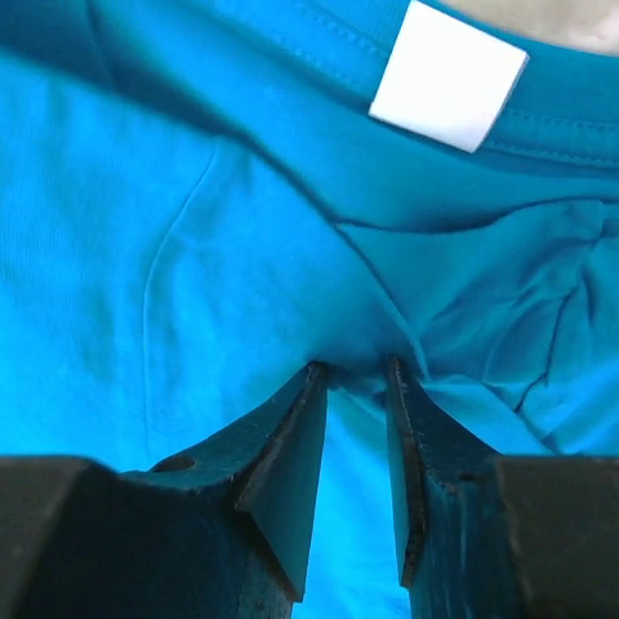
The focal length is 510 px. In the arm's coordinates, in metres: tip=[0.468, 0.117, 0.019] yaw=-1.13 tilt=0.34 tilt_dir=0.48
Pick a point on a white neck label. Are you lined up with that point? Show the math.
White neck label: at (449, 78)
Spot straight below the gripper: (355, 365)
Offset right in the image ≈ 0.023 m
Offset up in the image ≈ 0.079 m
Image right, in the arm's axes = (cos(yaw), sin(yaw)) = (cos(-1.13), sin(-1.13)) = (0.427, -0.904)
Image up, in the arm's axes = (-sin(yaw), cos(yaw)) = (0.904, 0.427)
Move = offset right × image right + offset up × image up = 0.023 × (0.427, -0.904) + 0.079 × (0.904, 0.427) = (0.081, 0.013) m
New position = tip + move = (0.468, 0.117) + (0.081, 0.013) = (0.549, 0.130) m
Length of the move = √(0.081² + 0.013²) = 0.082 m
Lined up (within 0.02 m)? 0.082 ≥ 0.02, so no
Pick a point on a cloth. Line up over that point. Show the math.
Cloth: at (188, 219)
Spot straight below the gripper: (355, 365)
Offset right in the image ≈ -0.045 m
Offset up in the image ≈ 0.042 m
Image right, in the arm's axes = (cos(yaw), sin(yaw)) = (cos(-1.13), sin(-1.13)) = (0.427, -0.904)
Image up, in the arm's axes = (-sin(yaw), cos(yaw)) = (0.904, 0.427)
Move = offset right × image right + offset up × image up = -0.045 × (0.427, -0.904) + 0.042 × (0.904, 0.427) = (0.019, 0.059) m
New position = tip + move = (0.468, 0.117) + (0.019, 0.059) = (0.487, 0.176) m
Length of the move = √(0.019² + 0.059²) = 0.062 m
Lined up before the move (within 0.02 m)? 0.062 ≥ 0.02, so no
